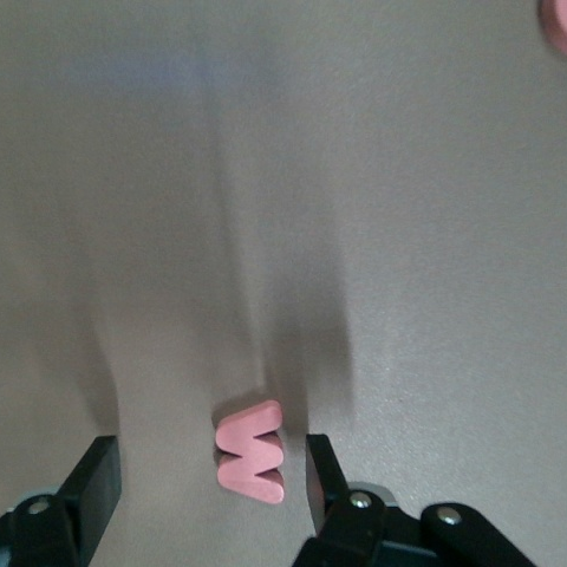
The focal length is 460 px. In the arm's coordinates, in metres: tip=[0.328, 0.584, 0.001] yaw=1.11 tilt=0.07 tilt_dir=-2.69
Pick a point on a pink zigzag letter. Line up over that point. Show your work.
Pink zigzag letter: pixel (248, 473)
Where the gripper would land: (214, 443)
Gap right in the picture ≈ 0.013 m
Gap up in the picture ≈ -0.008 m
Picture right, in the arm's axes = (cos(yaw), sin(yaw)) = (cos(1.11), sin(1.11)) = (0.445, 0.896)
Picture up, in the arm's axes = (-sin(yaw), cos(yaw)) = (-0.896, 0.445)
Move = gap right × picture right + gap up × picture up = 0.013 × (0.445, 0.896) + (-0.008) × (-0.896, 0.445) = (0.013, 0.008) m
Target = tip + move = (0.328, 0.584) + (0.013, 0.008) = (0.341, 0.592) m
Length of the move = √(0.013² + 0.008²) = 0.015 m
Lined up before moving (within 0.02 m)? 0.015 < 0.02, so yes
